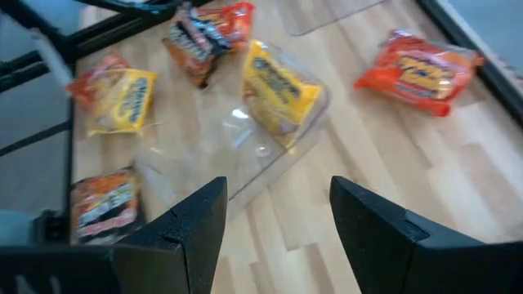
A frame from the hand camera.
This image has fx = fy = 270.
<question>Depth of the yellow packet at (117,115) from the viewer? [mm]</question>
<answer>488mm</answer>
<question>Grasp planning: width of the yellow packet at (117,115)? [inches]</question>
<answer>4.1in</answer>
